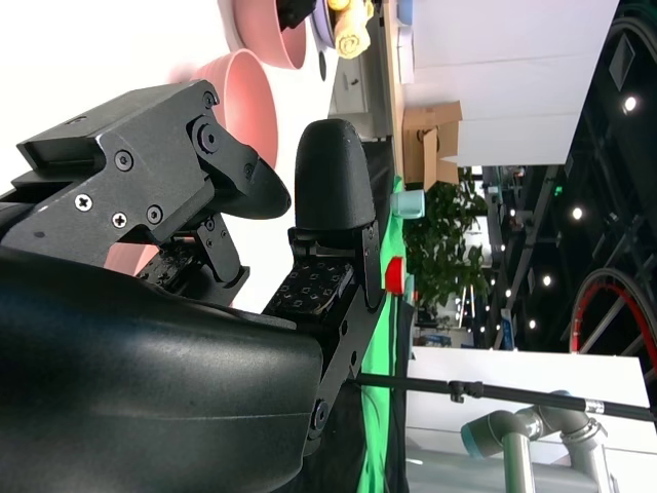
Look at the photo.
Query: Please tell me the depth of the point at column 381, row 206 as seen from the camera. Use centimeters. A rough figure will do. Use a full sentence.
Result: The point at column 381, row 206 is at a depth of 107cm.
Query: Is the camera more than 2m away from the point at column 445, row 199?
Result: Yes
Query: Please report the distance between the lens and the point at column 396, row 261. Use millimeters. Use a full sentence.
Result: The point at column 396, row 261 sits 1191mm from the camera.
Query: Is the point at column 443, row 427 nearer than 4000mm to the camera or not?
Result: Yes
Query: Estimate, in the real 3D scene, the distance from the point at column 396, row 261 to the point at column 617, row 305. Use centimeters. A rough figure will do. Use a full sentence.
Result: A straight line from the point at column 396, row 261 to the point at column 617, row 305 would be 344cm long.
